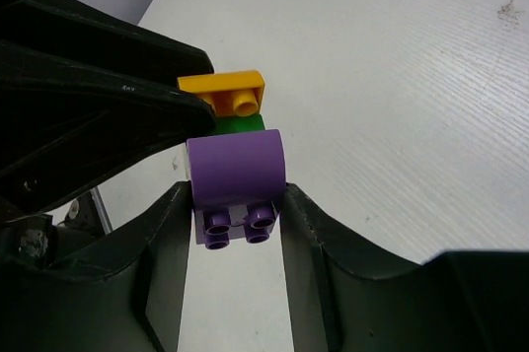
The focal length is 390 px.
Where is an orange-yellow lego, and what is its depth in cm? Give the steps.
Location: (233, 94)
Endpoints: (220, 73), (224, 116)
Span in the image = √((224 - 220)² + (116 - 73)²) = 43 px
True span ≈ 1.6 cm
Depth = focal length · true span / span in the image = 390 · 1.6 / 43 = 14.5 cm
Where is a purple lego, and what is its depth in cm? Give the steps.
Location: (237, 170)
Endpoints: (192, 194), (285, 184)
Span in the image = √((285 - 192)² + (194 - 184)²) = 94 px
True span ≈ 3.2 cm
Depth = focal length · true span / span in the image = 390 · 3.2 / 94 = 13.3 cm
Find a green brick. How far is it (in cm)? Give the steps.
Location: (229, 125)
Endpoints: (216, 126), (263, 121)
Span in the image = √((263 - 216)² + (126 - 121)²) = 47 px
True span ≈ 1.8 cm
Depth = focal length · true span / span in the image = 390 · 1.8 / 47 = 14.9 cm
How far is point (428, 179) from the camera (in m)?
0.275
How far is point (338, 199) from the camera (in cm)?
31.7
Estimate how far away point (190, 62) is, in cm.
15.5
